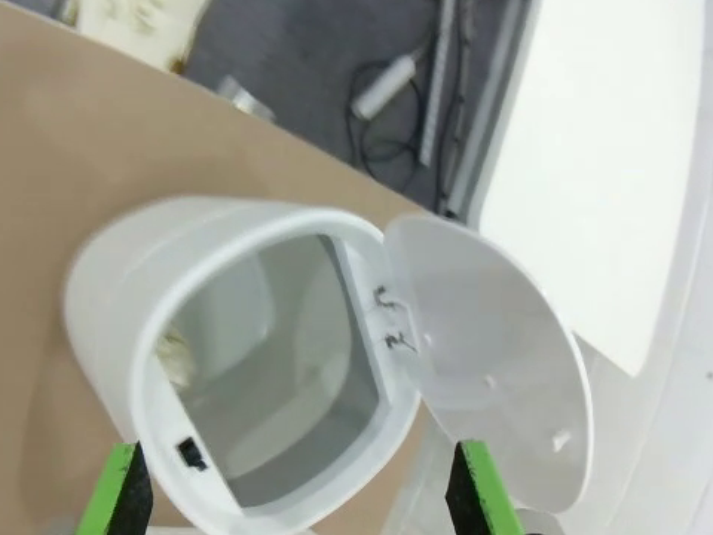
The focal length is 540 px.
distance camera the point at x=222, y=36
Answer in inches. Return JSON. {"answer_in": 47.4}
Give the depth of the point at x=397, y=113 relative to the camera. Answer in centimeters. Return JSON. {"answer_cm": 159.3}
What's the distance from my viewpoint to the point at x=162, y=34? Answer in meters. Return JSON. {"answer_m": 0.963}
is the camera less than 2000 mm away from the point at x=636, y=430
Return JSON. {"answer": true}
